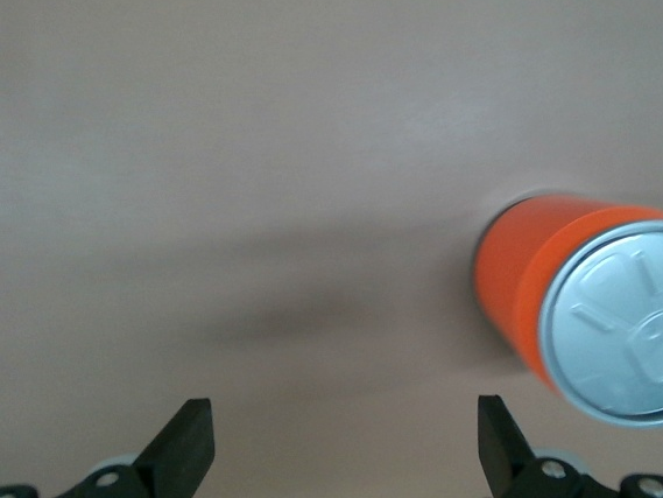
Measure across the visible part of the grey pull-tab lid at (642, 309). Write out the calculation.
Real size ~ 16.3 cm
Endpoints: (642, 222), (642, 425)
Apparent size = 425 - 222 = 203 px
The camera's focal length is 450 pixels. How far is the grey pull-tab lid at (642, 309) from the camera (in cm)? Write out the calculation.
Distance = focal length * real size / apparent size = 450 * 16.3 / 203 = 36.1 cm
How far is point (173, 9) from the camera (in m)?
0.500
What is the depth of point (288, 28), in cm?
50.2
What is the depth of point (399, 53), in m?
0.505
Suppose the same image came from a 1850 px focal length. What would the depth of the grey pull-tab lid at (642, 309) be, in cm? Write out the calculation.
Distance = focal length * real size / apparent size = 1850 * 16.3 / 203 = 148.5 cm
